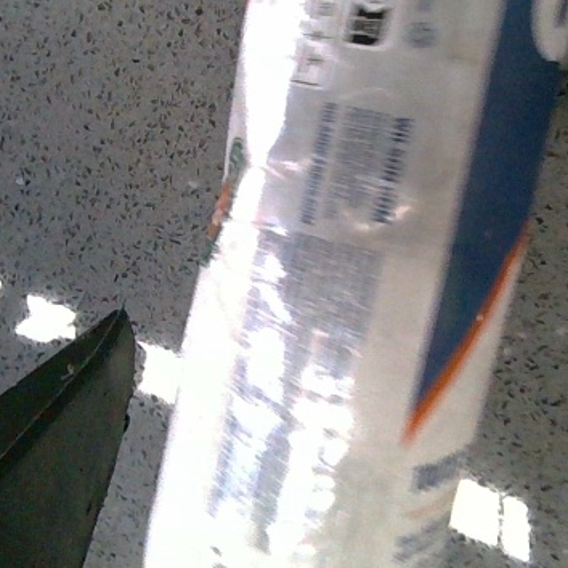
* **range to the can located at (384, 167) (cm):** 10.2
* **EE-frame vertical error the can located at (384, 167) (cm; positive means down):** -2.2
